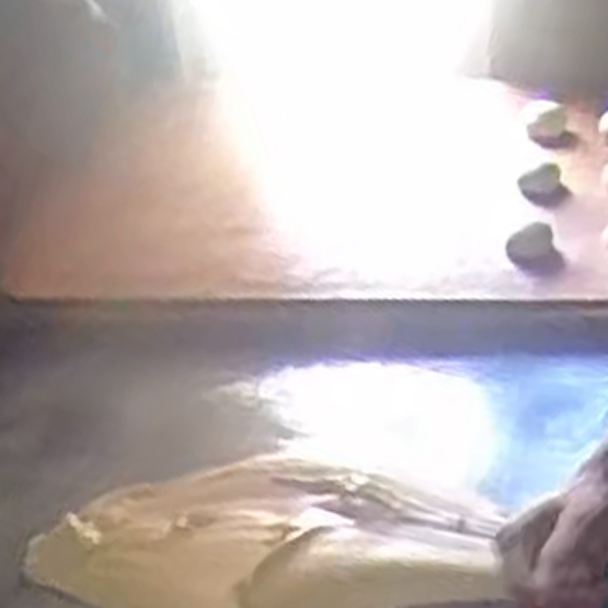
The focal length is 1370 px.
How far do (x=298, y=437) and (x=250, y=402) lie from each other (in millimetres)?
49

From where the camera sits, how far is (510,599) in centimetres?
88.2

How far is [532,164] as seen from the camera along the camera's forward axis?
1.307 metres

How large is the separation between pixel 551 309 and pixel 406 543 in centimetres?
35.5

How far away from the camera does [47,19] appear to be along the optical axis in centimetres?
102.9

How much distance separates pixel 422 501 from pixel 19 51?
46.2 cm

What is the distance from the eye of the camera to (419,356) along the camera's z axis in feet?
3.967

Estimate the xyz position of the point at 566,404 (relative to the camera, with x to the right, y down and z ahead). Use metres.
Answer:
(0.223, 0.085, 1.158)

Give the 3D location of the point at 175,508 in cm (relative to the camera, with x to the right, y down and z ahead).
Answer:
(-9.3, 14.7, 98.4)

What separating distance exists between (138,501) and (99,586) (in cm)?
8.4

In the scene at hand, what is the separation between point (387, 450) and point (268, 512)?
18.9 cm

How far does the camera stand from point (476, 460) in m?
1.147

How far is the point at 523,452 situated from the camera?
1.150m

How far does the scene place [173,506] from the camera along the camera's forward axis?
3.232ft

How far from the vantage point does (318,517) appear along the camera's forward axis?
0.958m

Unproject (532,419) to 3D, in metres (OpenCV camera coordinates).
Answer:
(0.194, 0.097, 1.153)

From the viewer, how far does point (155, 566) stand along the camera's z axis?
93.2cm
